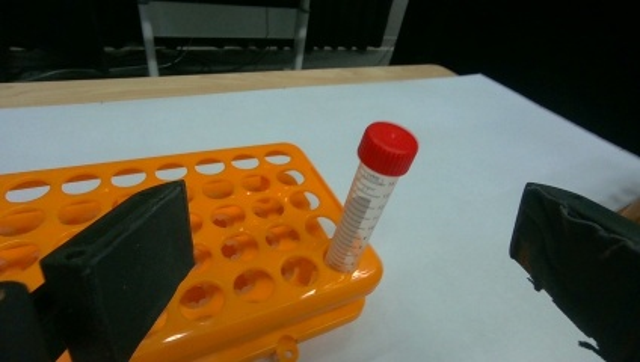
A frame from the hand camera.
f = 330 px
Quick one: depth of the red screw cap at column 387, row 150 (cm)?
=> ~11.5 cm
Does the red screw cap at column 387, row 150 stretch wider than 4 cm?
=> nope
